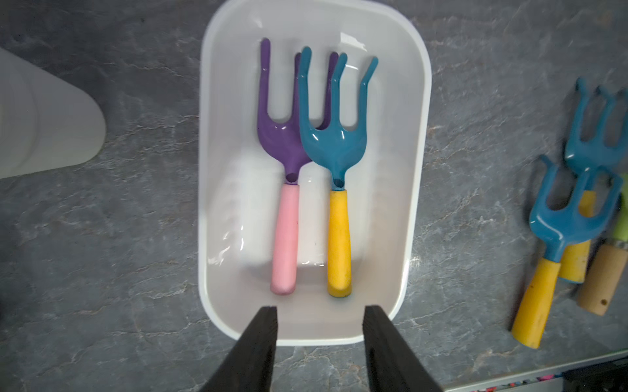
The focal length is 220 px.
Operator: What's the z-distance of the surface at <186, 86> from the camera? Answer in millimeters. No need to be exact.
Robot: 207
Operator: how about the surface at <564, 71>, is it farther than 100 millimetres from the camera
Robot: yes
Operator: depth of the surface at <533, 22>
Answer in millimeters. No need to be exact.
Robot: 236
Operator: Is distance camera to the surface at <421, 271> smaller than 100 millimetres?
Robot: no
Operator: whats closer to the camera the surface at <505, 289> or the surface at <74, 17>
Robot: surface at <74, 17>
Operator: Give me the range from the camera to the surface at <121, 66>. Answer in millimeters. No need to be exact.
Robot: 198
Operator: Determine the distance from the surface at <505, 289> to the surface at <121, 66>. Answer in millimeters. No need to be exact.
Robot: 472
